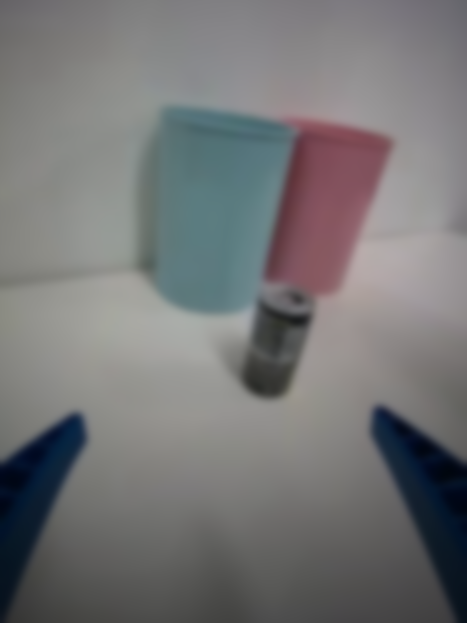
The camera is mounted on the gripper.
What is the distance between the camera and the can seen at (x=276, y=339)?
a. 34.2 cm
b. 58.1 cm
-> a. 34.2 cm
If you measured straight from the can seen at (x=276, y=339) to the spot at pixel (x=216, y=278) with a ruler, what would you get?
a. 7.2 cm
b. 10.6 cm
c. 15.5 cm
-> c. 15.5 cm
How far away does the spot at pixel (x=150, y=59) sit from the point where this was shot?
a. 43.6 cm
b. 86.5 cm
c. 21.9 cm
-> a. 43.6 cm
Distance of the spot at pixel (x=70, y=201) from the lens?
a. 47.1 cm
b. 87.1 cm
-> a. 47.1 cm
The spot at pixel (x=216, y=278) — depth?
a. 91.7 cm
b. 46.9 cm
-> b. 46.9 cm
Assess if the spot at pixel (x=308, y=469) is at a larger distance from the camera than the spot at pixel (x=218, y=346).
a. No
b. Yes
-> a. No
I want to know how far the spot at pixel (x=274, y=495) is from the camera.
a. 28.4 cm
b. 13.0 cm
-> a. 28.4 cm
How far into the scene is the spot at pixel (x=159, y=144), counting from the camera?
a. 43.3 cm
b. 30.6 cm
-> a. 43.3 cm
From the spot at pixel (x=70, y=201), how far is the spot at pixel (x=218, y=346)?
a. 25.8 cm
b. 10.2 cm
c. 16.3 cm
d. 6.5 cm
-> a. 25.8 cm
